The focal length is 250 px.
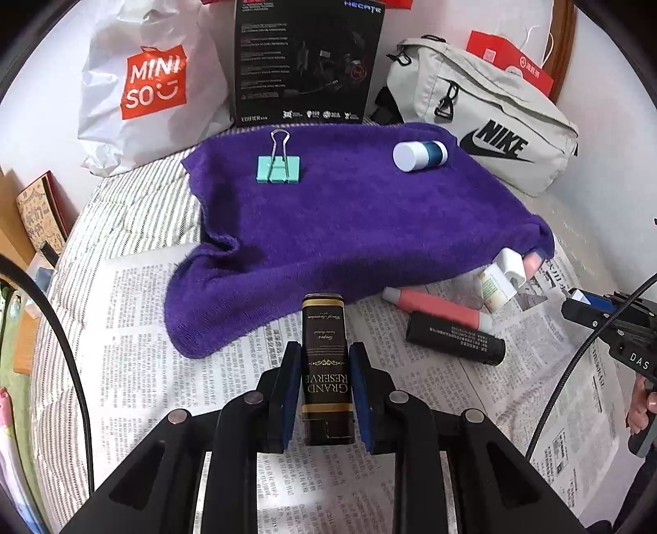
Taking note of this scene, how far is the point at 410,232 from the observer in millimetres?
210

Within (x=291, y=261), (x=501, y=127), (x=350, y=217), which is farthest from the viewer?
(x=501, y=127)

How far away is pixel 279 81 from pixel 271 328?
1.138 ft

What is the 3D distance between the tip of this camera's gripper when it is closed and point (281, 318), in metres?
0.042

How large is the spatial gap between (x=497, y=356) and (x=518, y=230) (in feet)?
0.429

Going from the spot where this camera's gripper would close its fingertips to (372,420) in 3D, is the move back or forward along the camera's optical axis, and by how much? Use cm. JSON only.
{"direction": "back", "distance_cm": 6.2}

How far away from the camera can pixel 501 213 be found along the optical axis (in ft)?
0.799

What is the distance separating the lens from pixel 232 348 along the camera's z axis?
14.4 centimetres

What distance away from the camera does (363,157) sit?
0.916 feet

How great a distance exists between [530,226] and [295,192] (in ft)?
0.815

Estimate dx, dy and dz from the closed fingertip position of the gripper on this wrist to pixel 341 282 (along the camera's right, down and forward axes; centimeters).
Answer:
(1.1, -3.6, 2.1)

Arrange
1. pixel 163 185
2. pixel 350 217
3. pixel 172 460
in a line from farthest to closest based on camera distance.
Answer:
pixel 163 185
pixel 350 217
pixel 172 460

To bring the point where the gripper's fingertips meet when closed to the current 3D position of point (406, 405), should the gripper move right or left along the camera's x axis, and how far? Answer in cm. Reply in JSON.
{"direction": "right", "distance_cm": 2.6}

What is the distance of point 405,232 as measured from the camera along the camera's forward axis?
0.209 metres

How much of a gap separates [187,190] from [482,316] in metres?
0.299

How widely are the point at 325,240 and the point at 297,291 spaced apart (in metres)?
0.065

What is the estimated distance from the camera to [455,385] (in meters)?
0.139

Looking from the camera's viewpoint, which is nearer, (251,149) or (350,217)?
(350,217)

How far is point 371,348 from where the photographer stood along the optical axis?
0.501 ft

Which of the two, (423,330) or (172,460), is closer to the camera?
(172,460)

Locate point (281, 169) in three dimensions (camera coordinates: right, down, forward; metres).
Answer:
(-0.042, -0.114, 0.228)

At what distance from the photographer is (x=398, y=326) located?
0.163 m

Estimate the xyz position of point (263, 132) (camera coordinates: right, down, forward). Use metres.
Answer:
(-0.069, -0.172, 0.240)

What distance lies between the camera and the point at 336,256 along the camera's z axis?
143 millimetres

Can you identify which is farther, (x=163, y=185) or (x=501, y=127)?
(x=501, y=127)

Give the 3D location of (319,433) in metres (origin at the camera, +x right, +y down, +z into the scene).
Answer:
(-0.002, 0.066, 0.098)
